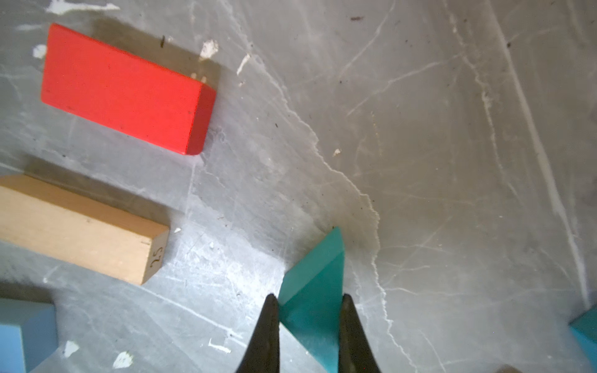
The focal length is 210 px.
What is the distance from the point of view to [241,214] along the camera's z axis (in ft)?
0.360

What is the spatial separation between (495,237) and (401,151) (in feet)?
0.230

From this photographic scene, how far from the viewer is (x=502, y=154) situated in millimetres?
109

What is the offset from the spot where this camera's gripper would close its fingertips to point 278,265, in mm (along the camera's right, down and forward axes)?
(-12, -10, 20)

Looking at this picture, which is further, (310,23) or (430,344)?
(430,344)

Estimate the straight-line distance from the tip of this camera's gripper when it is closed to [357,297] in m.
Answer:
0.040

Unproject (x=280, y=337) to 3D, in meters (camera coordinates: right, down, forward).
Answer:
(-0.011, 0.082, 0.122)

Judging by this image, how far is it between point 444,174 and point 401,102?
0.042 meters

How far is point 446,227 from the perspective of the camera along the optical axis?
4.44 inches

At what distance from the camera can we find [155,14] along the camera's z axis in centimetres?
9.4

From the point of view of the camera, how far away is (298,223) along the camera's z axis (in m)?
0.111

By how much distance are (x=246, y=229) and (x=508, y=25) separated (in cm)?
15.8

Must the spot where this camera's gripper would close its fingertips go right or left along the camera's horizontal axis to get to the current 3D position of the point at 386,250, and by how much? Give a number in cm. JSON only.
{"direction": "right", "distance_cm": 4.6}

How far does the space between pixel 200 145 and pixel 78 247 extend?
0.071 metres

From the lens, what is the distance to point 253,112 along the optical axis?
10.2cm

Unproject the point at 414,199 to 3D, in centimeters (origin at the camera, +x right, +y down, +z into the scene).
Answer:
(6.0, 0.7, 11.0)

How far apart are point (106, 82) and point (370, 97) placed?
114mm

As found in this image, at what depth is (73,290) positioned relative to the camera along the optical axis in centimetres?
11.4

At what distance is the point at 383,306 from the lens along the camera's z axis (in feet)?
0.391

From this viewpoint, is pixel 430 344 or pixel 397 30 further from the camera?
pixel 430 344

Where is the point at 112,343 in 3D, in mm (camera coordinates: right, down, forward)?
(-108, 84, 120)

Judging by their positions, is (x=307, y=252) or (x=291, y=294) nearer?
(x=291, y=294)

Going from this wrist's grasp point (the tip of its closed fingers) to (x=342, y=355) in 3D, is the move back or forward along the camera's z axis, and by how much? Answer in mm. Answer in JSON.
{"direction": "back", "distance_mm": 26}

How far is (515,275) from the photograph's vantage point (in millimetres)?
118

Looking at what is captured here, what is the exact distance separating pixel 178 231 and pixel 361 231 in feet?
0.318
